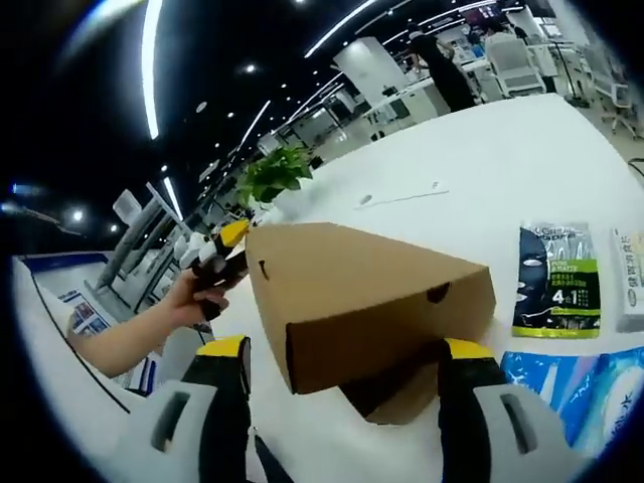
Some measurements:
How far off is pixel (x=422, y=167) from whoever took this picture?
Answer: 20.5 in
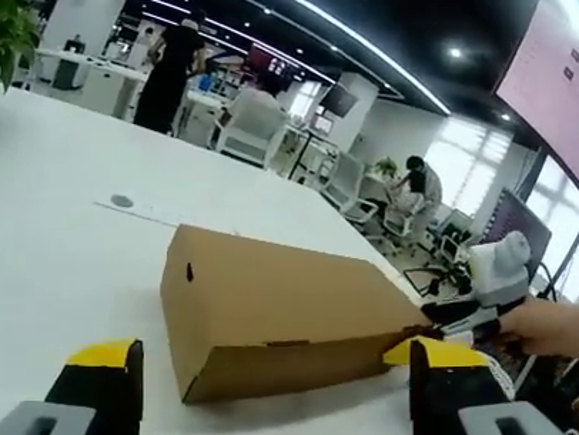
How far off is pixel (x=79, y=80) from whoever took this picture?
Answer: 149.3 in
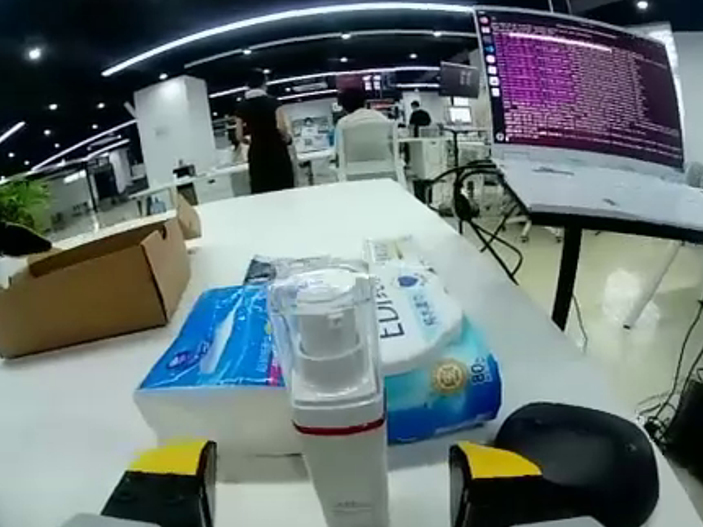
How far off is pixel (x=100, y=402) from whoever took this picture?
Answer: 8.2 in
